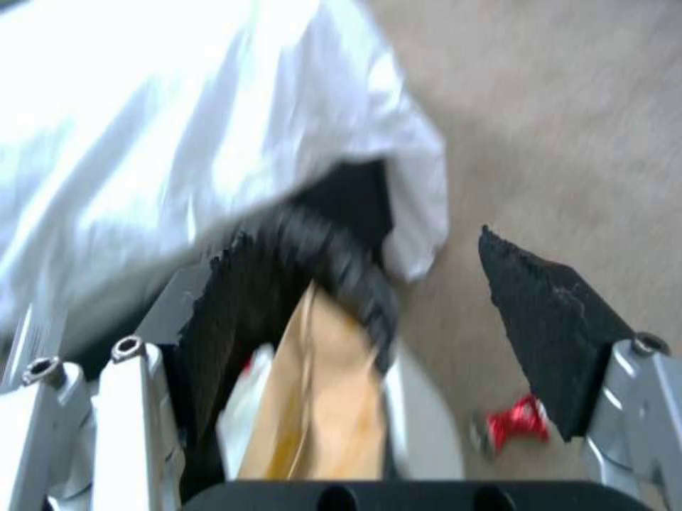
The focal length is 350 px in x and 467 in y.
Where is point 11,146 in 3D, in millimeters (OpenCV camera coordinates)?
(-305, -73, 313)

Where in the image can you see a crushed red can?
(515, 426)

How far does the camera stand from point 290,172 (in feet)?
1.328

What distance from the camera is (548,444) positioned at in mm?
519

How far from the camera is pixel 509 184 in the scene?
0.844 meters

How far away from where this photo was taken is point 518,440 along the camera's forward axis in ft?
1.750

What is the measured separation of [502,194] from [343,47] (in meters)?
0.573

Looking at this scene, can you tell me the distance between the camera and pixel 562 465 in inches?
19.71

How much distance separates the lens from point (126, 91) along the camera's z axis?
33.0cm

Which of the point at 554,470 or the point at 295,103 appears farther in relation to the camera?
the point at 554,470

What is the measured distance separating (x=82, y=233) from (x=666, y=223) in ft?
3.122

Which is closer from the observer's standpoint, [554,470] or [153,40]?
[153,40]

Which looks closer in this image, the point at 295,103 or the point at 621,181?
the point at 295,103

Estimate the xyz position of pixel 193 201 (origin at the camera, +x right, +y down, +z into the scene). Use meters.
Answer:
(-0.161, -0.041, 0.366)

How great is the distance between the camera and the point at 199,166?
1.191ft

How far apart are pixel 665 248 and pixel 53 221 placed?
0.938 meters

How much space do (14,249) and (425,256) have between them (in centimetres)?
63.6

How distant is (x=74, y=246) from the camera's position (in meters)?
0.352

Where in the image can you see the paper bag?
(327,404)
